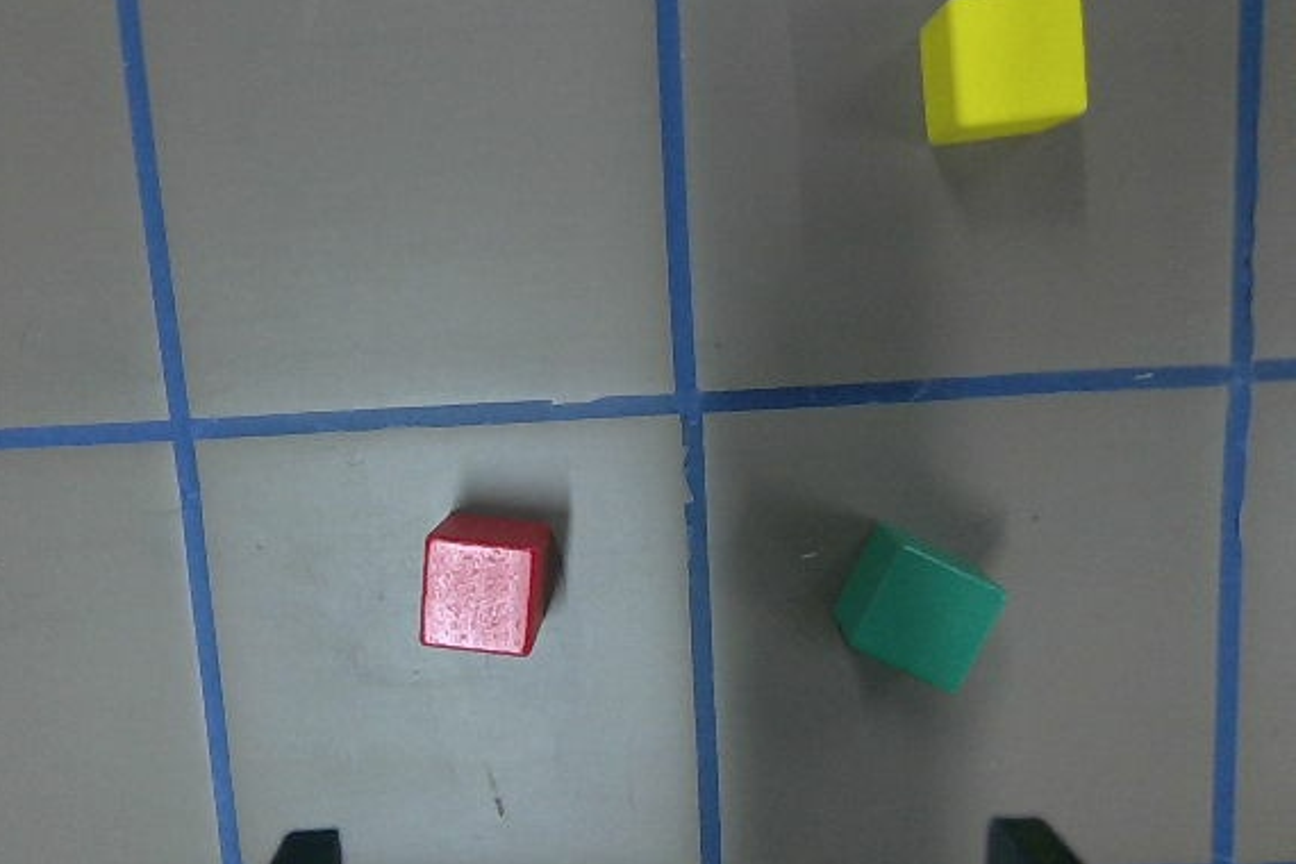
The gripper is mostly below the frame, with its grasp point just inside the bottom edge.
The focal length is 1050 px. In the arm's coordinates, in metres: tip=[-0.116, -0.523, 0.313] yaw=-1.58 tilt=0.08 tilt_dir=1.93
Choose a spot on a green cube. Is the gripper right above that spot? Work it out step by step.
Green cube: at (919, 610)
Where the gripper would land: (658, 489)
Offset right in the image ≈ 0.108 m
Offset up in the image ≈ -0.044 m
Image right, in the arm's axes = (cos(yaw), sin(yaw)) = (cos(-1.58), sin(-1.58)) = (-0.009, -1.000)
Image up, in the arm's axes = (-sin(yaw), cos(yaw)) = (1.000, -0.009)
Move = offset right * image right + offset up * image up = 0.108 * (-0.009, -1.000) + (-0.044) * (1.000, -0.009) = (-0.045, -0.108) m
Target = tip + move = (-0.116, -0.523) + (-0.045, -0.108) = (-0.161, -0.631) m
Length of the move = sqrt((-0.045)^2 + (-0.108)^2) = 0.117 m
Lined up (within 0.02 m)? 0.117 >= 0.02, so no
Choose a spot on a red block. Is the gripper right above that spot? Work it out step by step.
Red block: at (485, 576)
Where the gripper would land: (658, 489)
Offset right in the image ≈ -0.074 m
Offset up in the image ≈ -0.029 m
Image right, in the arm's axes = (cos(yaw), sin(yaw)) = (cos(-1.58), sin(-1.58)) = (-0.009, -1.000)
Image up, in the arm's axes = (-sin(yaw), cos(yaw)) = (1.000, -0.009)
Move = offset right * image right + offset up * image up = -0.074 * (-0.009, -1.000) + (-0.029) * (1.000, -0.009) = (-0.028, 0.074) m
Target = tip + move = (-0.116, -0.523) + (-0.028, 0.074) = (-0.144, -0.449) m
Length of the move = sqrt((-0.028)^2 + 0.074^2) = 0.079 m
Lined up (within 0.02 m)? 0.079 >= 0.02, so no
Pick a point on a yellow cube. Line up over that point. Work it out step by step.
Yellow cube: at (1001, 48)
Where the gripper would land: (658, 489)
Offset right in the image ≈ 0.133 m
Offset up in the image ≈ 0.179 m
Image right, in the arm's axes = (cos(yaw), sin(yaw)) = (cos(-1.58), sin(-1.58)) = (-0.009, -1.000)
Image up, in the arm's axes = (-sin(yaw), cos(yaw)) = (1.000, -0.009)
Move = offset right * image right + offset up * image up = 0.133 * (-0.009, -1.000) + 0.179 * (1.000, -0.009) = (0.178, -0.135) m
Target = tip + move = (-0.116, -0.523) + (0.178, -0.135) = (0.062, -0.658) m
Length of the move = sqrt(0.178^2 + (-0.135)^2) = 0.223 m
Lined up before the move (within 0.02 m)? 0.223 >= 0.02, so no
